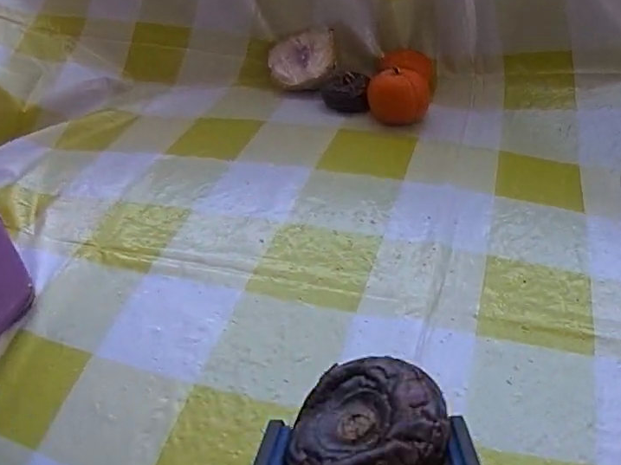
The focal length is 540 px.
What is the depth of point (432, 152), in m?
0.35
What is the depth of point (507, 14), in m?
0.37
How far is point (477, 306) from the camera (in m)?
0.25
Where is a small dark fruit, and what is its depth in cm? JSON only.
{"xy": [368, 440], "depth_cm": 10.7}
